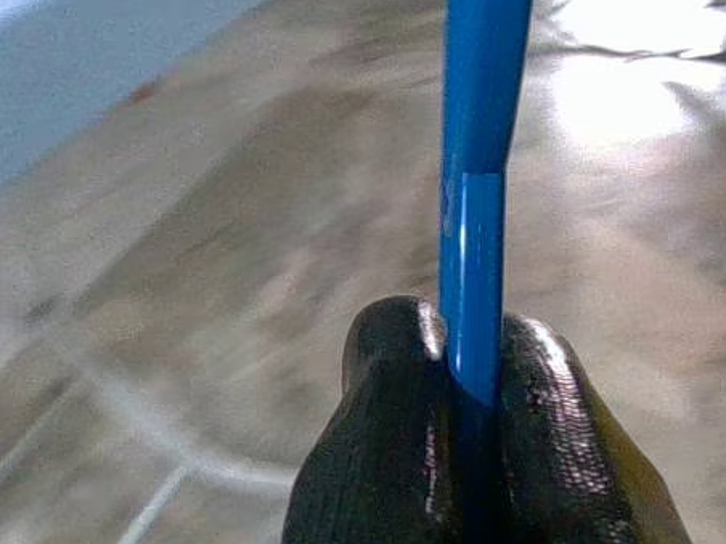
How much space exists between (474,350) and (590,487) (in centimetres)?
2.1

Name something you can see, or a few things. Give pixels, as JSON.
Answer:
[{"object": "blue hanger", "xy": [476, 158]}]

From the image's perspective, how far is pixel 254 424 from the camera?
91.7 centimetres

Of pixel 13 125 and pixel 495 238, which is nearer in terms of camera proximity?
pixel 495 238

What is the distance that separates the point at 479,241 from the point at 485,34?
22 millimetres

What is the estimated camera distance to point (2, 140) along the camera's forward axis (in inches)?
6.56

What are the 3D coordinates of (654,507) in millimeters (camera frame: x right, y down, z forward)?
(27, 22, 57)

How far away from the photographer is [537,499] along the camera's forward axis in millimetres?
61

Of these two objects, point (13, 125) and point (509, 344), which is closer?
point (509, 344)

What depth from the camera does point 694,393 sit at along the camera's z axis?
83.6 cm

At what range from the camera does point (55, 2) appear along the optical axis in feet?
0.590

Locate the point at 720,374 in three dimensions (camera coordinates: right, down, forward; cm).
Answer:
(48.8, 14.0, 84.7)

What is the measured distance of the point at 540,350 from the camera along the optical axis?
7.3 centimetres

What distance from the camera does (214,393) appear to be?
0.973 meters

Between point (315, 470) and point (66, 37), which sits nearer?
point (315, 470)

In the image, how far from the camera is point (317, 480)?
0.065 metres
